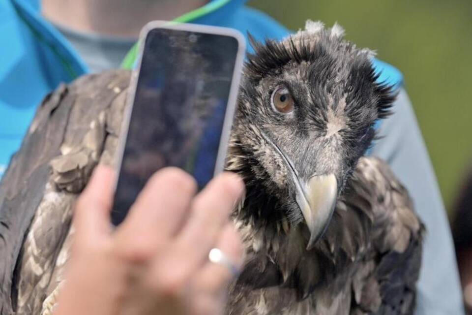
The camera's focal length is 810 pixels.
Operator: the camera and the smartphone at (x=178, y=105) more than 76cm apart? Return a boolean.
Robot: false
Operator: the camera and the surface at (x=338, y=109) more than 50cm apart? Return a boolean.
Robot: true
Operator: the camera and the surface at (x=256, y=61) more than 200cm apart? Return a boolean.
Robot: false
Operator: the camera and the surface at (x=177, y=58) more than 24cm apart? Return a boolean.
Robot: true
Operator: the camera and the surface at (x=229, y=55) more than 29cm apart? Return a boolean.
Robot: true
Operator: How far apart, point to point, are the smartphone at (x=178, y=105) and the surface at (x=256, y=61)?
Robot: around 24.0cm
